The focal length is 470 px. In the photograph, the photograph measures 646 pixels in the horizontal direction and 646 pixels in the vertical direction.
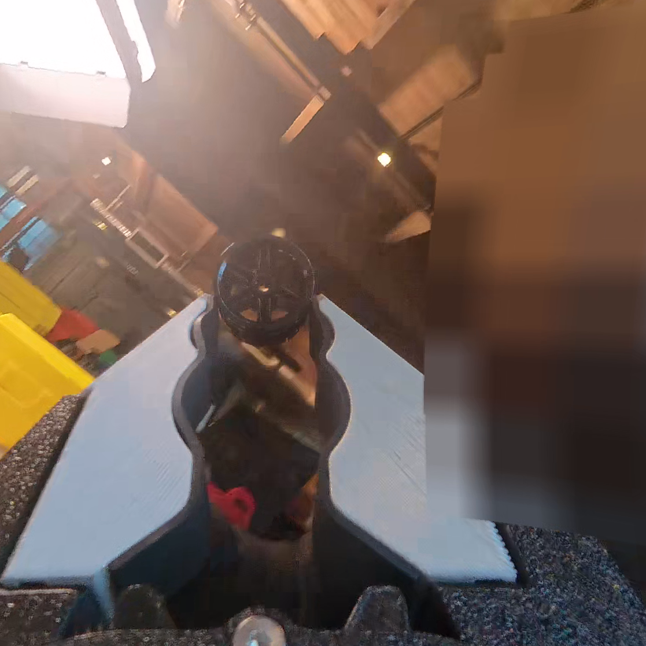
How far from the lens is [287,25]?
298.1 cm

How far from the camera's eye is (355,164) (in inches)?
153.22

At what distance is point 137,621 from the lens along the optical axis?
0.053 metres

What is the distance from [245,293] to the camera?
14.1cm

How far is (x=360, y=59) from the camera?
3271 mm

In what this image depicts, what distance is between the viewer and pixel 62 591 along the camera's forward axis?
5.5cm

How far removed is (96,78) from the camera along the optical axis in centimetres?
62.9

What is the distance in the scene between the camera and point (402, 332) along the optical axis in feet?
15.643

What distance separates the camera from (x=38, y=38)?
0.592 m
